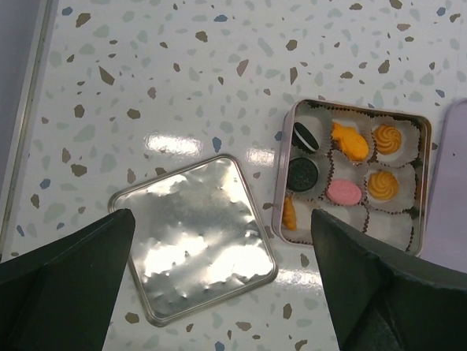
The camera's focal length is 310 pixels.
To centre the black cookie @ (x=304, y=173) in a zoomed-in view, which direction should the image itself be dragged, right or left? left
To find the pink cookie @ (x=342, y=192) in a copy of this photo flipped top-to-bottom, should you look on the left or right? right
